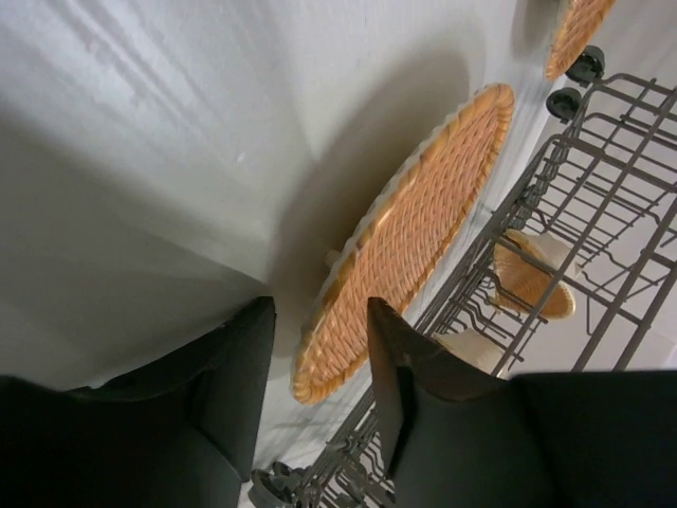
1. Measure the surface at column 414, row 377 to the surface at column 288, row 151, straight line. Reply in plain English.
I get 0.066 meters.
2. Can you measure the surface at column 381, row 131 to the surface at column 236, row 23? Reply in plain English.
I get 0.082 meters.
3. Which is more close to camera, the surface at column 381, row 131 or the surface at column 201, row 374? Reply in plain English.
Looks like the surface at column 201, row 374.
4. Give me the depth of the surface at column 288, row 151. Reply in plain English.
I'd say 0.109 meters.
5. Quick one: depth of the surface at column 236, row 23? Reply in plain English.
0.074 meters from the camera.
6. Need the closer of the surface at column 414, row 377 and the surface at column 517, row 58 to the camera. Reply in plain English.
That's the surface at column 414, row 377.
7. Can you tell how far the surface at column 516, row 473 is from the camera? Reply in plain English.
Close to 0.036 meters.
